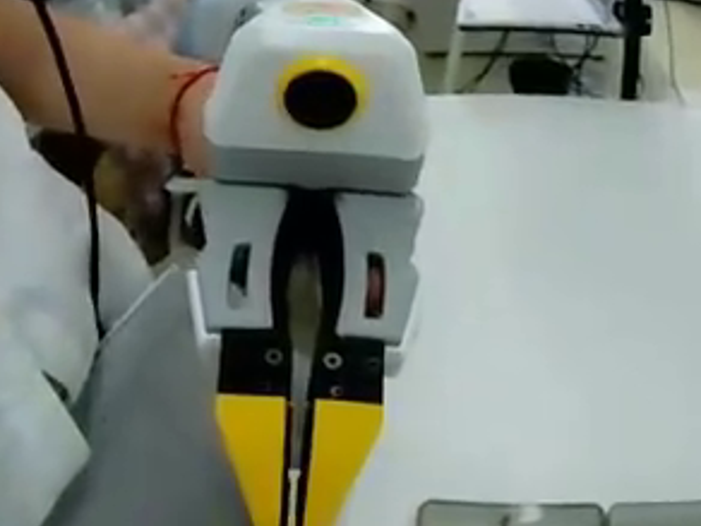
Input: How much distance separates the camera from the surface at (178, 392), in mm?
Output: 293 mm
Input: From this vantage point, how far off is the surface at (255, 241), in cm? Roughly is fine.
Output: 17 cm
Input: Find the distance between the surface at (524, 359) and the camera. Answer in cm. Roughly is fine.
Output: 39 cm
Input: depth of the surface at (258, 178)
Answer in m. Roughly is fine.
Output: 0.18 m
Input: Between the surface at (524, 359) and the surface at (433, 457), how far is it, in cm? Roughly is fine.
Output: 11 cm
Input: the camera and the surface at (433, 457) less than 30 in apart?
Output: yes
